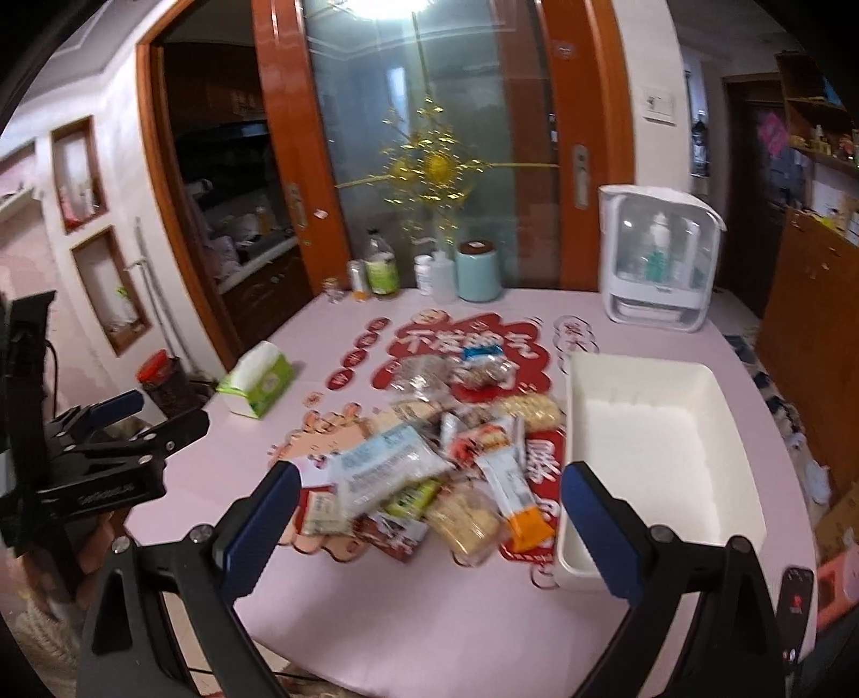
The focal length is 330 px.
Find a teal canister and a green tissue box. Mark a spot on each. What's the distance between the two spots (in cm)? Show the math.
Teal canister: pixel (478, 270), depth ≈ 74.1 cm
Green tissue box: pixel (255, 401), depth ≈ 54.7 cm
Gap in the image plane ≈ 52.6 cm
Depth gap = 74.1 − 54.7 = 19.4 cm
Total distance = √(gap in the image plane² + depth gap²) = √(52.6² + 19.4²) = 56.1 cm
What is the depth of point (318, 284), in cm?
103.0
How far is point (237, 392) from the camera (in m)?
0.528
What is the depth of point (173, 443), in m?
0.136
